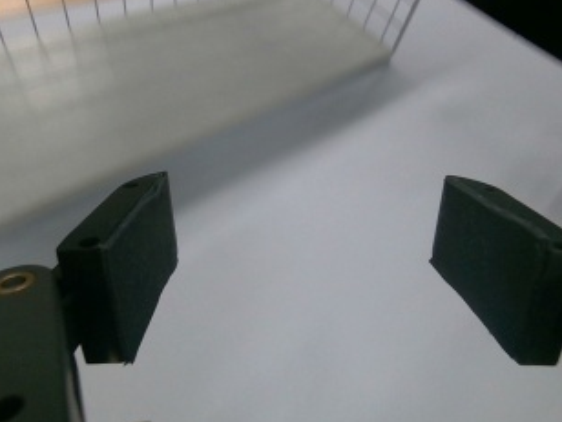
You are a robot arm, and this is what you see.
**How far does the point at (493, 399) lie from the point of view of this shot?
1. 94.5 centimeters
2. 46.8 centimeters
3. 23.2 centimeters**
3

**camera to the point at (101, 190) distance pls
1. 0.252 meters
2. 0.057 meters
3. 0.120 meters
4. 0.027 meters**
1

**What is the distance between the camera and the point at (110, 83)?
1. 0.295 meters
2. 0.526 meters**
1

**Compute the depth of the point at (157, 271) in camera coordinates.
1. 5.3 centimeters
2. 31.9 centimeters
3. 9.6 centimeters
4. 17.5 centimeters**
3

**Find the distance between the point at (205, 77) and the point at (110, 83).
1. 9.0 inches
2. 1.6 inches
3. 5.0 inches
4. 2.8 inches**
4

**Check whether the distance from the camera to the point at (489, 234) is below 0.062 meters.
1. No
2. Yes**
1

